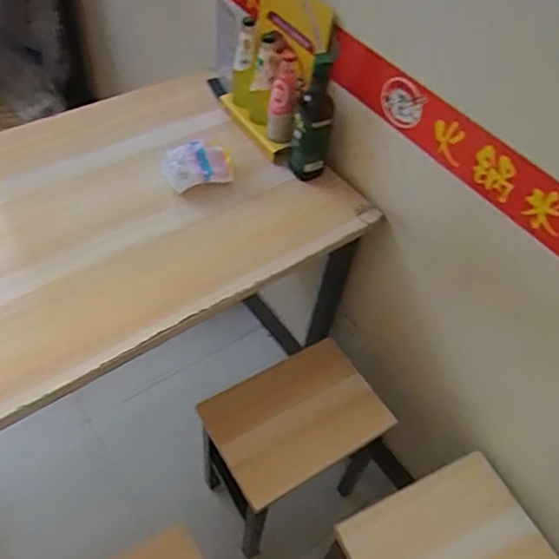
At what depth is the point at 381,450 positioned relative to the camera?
55.85 inches

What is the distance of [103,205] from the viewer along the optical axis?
3.343 ft

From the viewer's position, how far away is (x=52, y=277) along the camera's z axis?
91.9cm

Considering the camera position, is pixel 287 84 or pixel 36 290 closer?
pixel 36 290

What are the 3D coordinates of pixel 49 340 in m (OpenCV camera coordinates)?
(-0.342, 0.091, 0.839)

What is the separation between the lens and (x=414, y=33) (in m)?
1.126

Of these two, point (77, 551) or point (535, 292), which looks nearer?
point (535, 292)

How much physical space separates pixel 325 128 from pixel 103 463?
1.040 m

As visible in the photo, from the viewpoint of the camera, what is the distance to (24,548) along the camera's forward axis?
136.0 centimetres

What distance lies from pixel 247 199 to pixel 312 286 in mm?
605

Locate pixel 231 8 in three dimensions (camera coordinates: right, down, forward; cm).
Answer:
(-9.7, -54.5, 113.8)

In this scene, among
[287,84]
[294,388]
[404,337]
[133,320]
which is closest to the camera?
[133,320]

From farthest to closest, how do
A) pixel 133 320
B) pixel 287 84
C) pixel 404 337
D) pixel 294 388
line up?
pixel 404 337 → pixel 294 388 → pixel 287 84 → pixel 133 320

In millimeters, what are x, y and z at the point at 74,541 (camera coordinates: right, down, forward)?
(-506, 645, 1395)

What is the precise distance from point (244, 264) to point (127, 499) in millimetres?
836

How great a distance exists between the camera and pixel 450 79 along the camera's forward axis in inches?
46.86

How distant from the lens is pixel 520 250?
3.790ft

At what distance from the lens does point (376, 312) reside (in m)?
1.331

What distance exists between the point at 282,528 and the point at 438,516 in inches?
20.10

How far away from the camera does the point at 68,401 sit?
4.895 ft

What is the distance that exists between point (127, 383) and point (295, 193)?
79.5 centimetres

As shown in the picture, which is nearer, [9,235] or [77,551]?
[9,235]

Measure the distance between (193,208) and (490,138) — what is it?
52.6 cm
